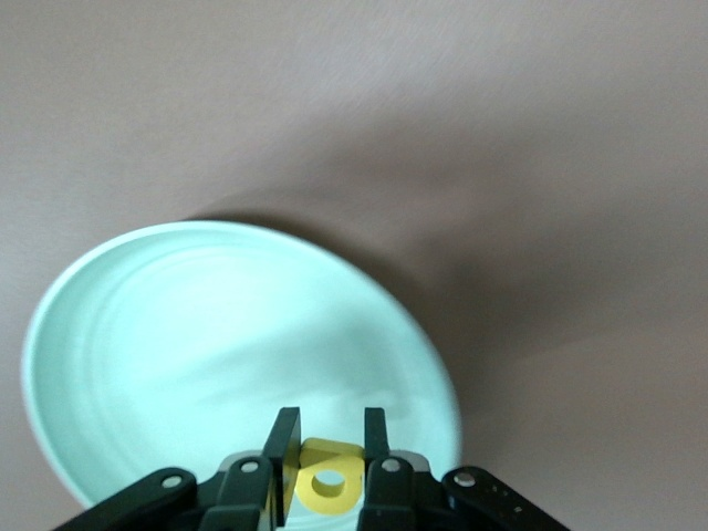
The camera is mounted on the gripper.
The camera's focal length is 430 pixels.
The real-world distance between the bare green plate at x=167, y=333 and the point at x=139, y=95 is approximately 4.1 in.
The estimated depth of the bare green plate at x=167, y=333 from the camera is 8.0 in.
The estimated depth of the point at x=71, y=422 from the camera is 8.2 in.
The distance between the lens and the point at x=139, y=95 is 6.8 in.
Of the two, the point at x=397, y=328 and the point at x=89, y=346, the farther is the point at x=89, y=346.
